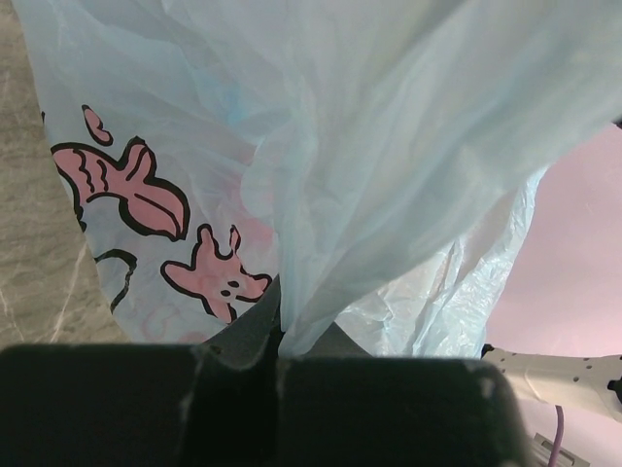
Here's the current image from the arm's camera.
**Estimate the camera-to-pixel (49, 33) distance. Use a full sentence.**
Pixel (49, 33) lies at roughly 214 millimeters from the camera.

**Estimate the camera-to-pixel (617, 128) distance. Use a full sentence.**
Pixel (617, 128) lies at roughly 684 millimeters from the camera.

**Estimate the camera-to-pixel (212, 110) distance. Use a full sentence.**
Pixel (212, 110) lies at roughly 258 millimeters from the camera.

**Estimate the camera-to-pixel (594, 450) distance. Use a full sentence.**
Pixel (594, 450) lies at roughly 759 millimeters from the camera.

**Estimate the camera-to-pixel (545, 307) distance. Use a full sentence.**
Pixel (545, 307) lies at roughly 803 millimeters from the camera.

